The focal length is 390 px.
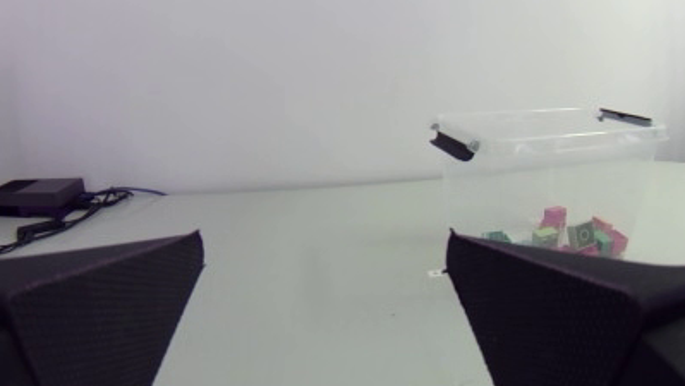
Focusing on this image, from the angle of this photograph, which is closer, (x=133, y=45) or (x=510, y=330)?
(x=510, y=330)

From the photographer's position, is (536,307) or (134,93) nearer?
(536,307)

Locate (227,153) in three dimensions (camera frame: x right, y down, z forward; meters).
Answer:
(-0.239, -0.079, 0.782)

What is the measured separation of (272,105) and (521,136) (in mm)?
478

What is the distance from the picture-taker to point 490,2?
716mm

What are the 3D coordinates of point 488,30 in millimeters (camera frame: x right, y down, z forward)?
(317, -338, 736)

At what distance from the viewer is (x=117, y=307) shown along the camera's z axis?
0.064 m

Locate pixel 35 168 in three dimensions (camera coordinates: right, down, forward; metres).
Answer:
(-0.766, -0.033, 0.753)

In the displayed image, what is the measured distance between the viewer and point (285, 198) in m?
0.764

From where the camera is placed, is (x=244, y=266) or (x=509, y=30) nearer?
(x=244, y=266)

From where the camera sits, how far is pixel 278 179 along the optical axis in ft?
2.655

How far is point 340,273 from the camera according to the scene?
0.481m

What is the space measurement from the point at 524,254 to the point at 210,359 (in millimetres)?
332

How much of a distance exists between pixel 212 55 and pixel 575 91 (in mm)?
836

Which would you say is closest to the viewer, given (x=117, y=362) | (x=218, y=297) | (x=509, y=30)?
(x=117, y=362)

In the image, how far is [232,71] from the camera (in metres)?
0.727

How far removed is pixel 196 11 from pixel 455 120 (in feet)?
1.802

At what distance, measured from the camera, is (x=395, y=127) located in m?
0.792

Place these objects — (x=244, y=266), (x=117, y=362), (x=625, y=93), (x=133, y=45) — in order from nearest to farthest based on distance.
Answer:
(x=117, y=362), (x=244, y=266), (x=133, y=45), (x=625, y=93)

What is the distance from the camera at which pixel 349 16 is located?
2.324 ft

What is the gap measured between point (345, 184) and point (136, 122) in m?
0.473

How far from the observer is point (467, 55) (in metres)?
0.752

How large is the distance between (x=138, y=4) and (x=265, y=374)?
74.0 cm
